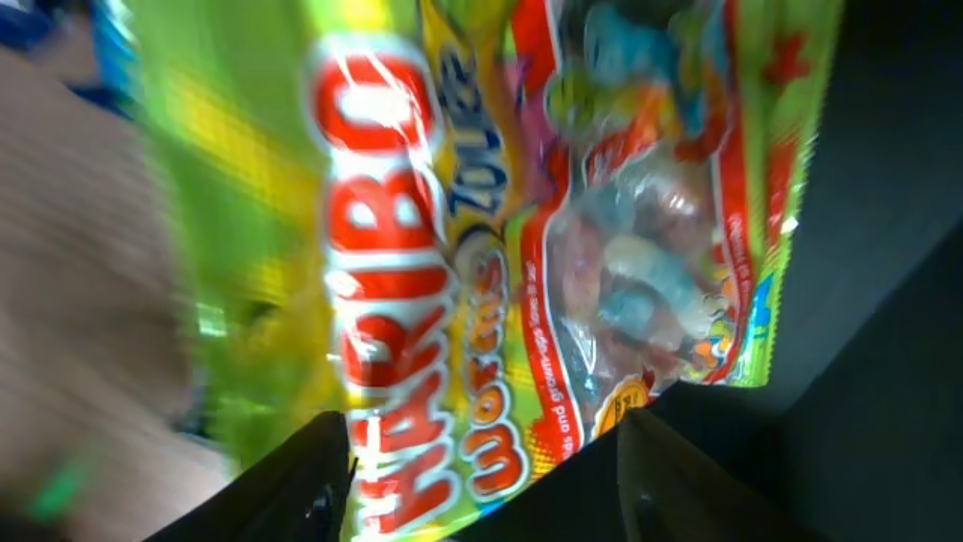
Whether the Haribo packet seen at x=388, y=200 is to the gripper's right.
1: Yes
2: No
2

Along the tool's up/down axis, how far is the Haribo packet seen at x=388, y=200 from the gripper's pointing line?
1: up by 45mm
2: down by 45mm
1

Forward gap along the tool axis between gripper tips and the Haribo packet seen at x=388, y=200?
16mm

